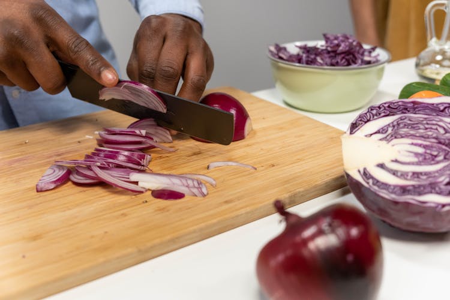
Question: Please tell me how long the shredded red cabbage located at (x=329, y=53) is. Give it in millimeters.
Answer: 148 mm.

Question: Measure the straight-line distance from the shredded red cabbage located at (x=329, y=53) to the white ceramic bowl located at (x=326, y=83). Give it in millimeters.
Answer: 65 mm.

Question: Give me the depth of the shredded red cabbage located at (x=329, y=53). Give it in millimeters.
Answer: 954 mm.

